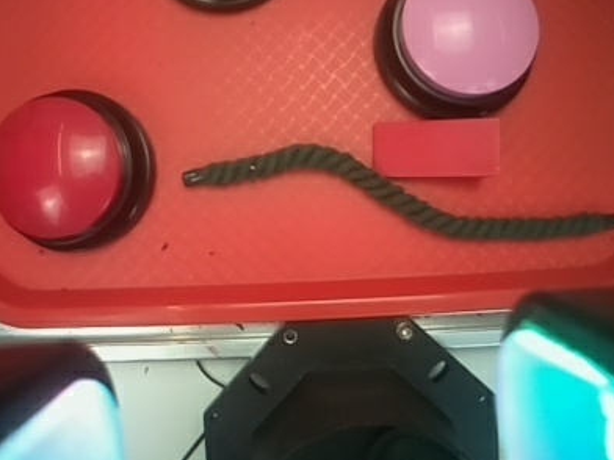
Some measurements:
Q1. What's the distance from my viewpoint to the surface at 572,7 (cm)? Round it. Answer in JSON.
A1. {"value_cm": 28}

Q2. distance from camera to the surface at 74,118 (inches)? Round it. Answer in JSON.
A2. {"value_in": 10}

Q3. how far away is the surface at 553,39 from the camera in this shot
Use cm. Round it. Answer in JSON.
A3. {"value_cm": 28}

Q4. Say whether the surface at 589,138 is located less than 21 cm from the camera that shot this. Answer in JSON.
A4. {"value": false}

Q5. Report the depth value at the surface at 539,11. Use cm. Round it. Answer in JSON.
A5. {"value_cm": 28}

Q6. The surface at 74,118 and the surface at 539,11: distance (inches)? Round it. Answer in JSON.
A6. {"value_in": 10}

